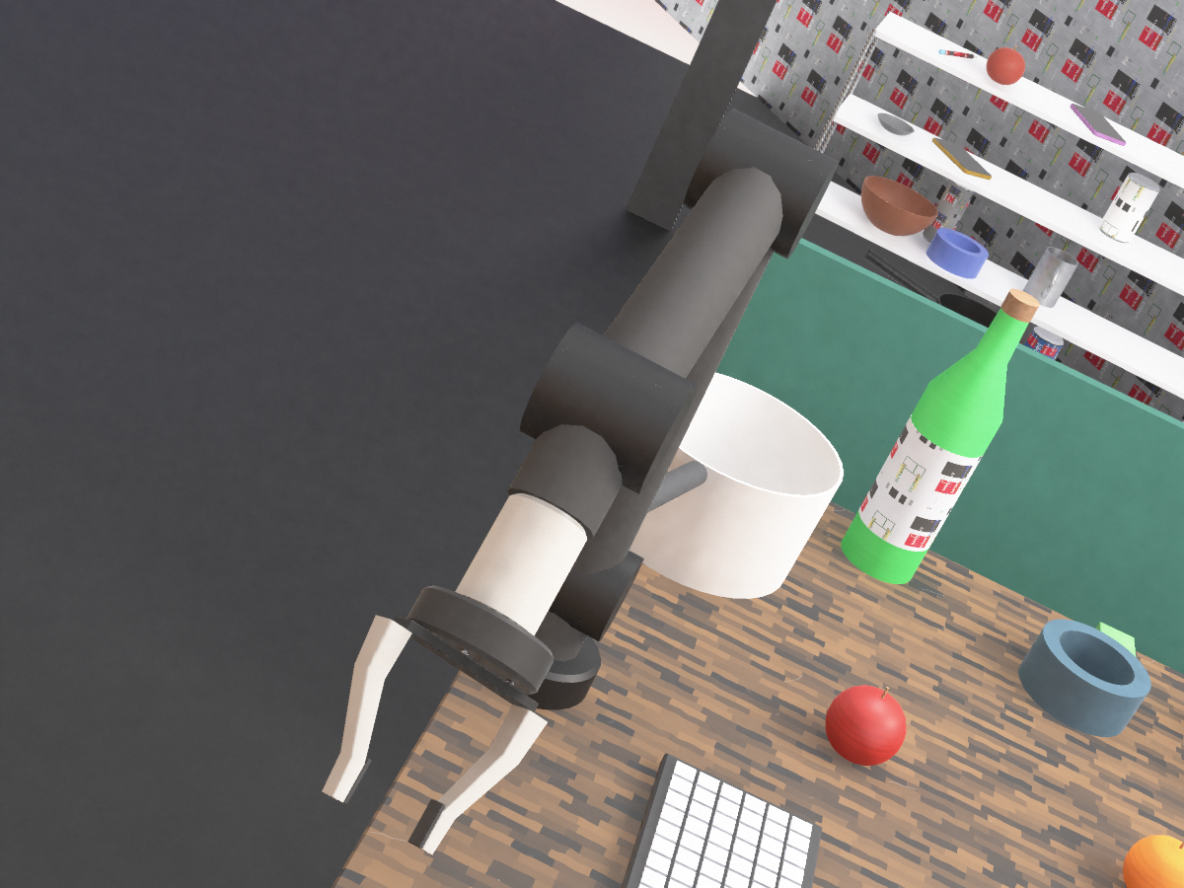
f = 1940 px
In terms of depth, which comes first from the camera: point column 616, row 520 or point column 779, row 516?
point column 616, row 520

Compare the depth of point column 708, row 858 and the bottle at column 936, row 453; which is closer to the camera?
point column 708, row 858

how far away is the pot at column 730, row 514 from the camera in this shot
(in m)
1.66 m

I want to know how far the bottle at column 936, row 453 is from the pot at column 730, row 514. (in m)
0.24 m

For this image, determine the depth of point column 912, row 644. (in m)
1.77 m

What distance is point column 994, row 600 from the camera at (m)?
1.90 m

